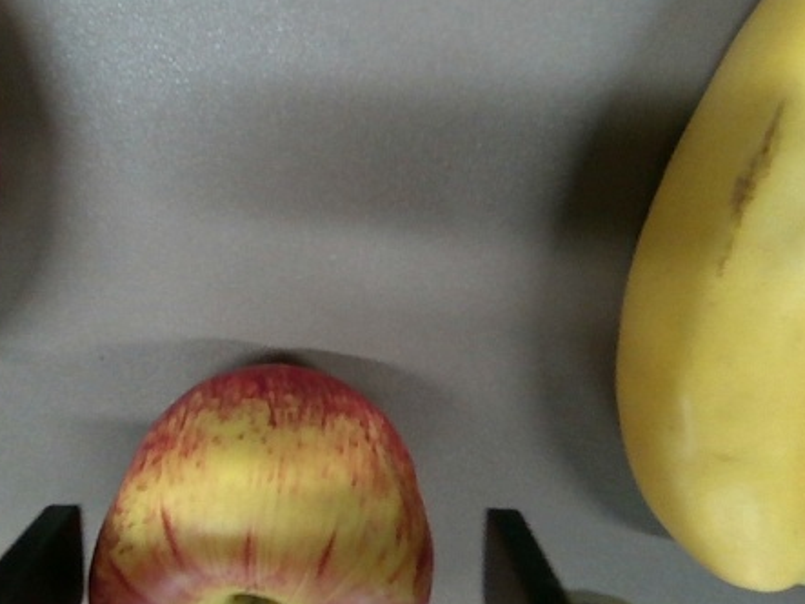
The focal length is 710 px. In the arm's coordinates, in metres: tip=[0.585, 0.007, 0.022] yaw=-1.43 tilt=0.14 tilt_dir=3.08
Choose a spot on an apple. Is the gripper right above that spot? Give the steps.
Apple: pixel (260, 546)
Where the gripper would land: (283, 549)
Offset right in the picture ≈ -0.001 m
Offset up in the picture ≈ 0.023 m
Picture right, in the arm's axes = (cos(yaw), sin(yaw)) = (cos(-1.43), sin(-1.43)) = (0.140, -0.990)
Picture up, in the arm's axes = (-sin(yaw), cos(yaw)) = (0.990, 0.140)
Move = offset right × picture right + offset up × picture up = -0.001 × (0.140, -0.990) + 0.023 × (0.990, 0.140) = (0.023, 0.004) m
New position = tip + move = (0.585, 0.007) + (0.023, 0.004) = (0.608, 0.011) m
Distance to move = √(0.023² + 0.004²) = 0.023 m
Lined up (within 0.02 m)? 0.023 ≥ 0.02, so no
